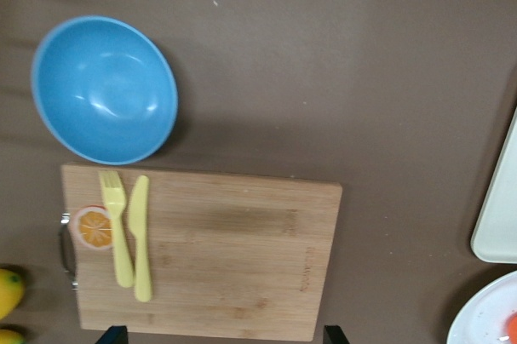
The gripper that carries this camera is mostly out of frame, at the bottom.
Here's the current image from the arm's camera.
Prompt: How far ahead of the fingertips is the cutting board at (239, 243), measured along the gripper's pointing direction?
Response: around 25.3 centimetres

Prompt: From what the wrist cam shows, up or down to be dead-on the orange at (92, 227)?
Response: up

Prompt: The orange at (92, 227): still ahead of the fingertips after they advance 45 centimetres in the direction they face? (Y/N)
Response: N

Prompt: The orange at (92, 227): left or right of the hand?
Response: left

